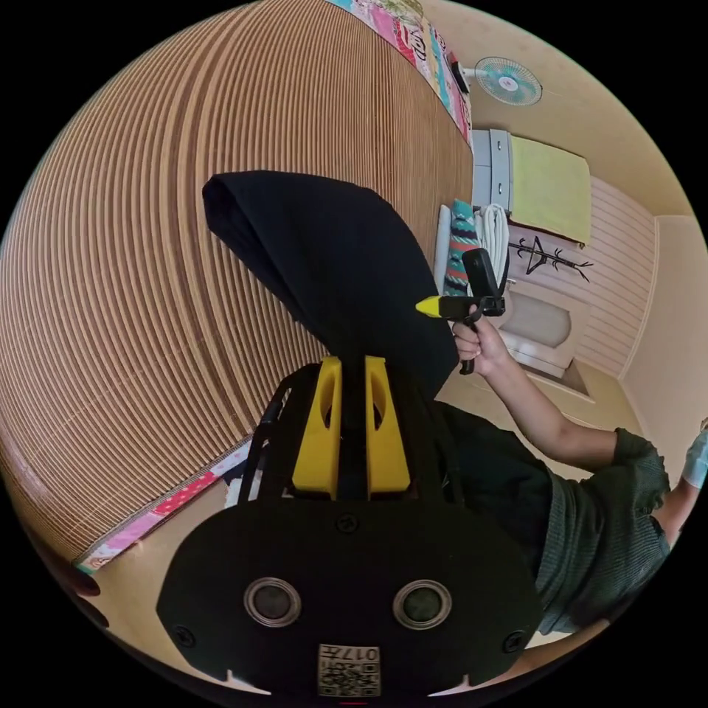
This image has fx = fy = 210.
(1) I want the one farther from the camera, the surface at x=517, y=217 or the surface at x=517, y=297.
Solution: The surface at x=517, y=297
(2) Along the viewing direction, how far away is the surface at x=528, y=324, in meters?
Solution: 2.09 m
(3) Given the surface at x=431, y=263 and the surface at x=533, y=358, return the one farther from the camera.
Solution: The surface at x=533, y=358
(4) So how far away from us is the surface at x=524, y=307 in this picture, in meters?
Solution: 2.02 m
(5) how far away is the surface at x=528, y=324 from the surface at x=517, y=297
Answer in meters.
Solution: 0.39 m
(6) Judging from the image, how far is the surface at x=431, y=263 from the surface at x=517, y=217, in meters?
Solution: 1.79 m
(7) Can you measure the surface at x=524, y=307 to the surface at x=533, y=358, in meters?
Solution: 0.74 m
